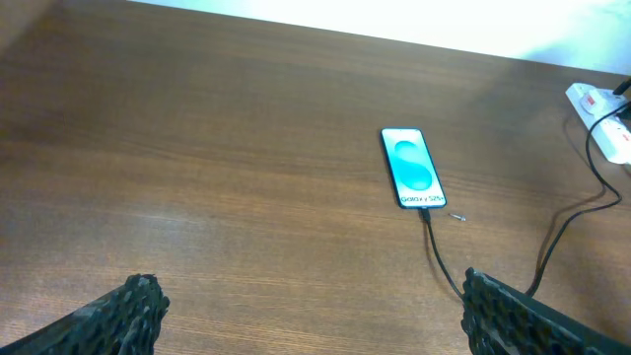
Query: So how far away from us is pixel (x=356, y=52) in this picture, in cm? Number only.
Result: 69.0
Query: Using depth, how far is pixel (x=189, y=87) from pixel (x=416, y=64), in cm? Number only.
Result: 46.8
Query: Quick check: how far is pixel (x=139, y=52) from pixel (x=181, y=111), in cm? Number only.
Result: 18.5
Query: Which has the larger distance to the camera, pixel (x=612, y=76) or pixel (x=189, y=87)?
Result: pixel (x=612, y=76)
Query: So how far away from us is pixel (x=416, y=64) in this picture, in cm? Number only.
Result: 69.4
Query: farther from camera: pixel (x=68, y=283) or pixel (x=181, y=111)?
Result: pixel (x=181, y=111)
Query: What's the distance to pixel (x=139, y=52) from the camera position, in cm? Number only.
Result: 60.6
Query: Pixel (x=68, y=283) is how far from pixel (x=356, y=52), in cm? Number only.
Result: 63.1
